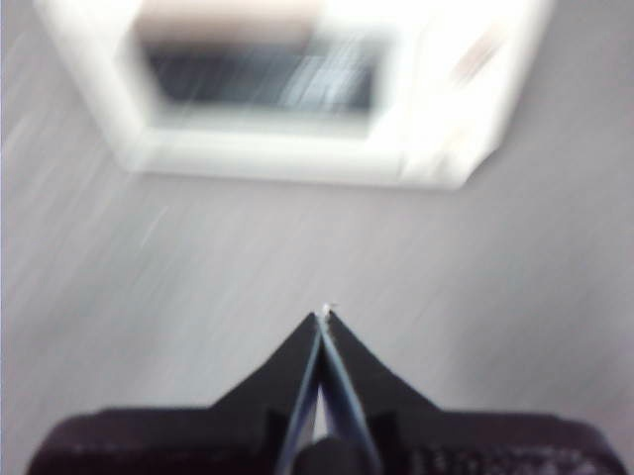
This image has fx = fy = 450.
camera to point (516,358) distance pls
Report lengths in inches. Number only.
14.1

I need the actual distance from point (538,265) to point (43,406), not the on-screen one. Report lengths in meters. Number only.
0.434

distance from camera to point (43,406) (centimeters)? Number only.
35.7

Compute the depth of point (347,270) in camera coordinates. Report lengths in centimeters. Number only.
41.2

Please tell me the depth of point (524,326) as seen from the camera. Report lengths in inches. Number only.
14.7

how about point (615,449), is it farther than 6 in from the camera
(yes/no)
Yes

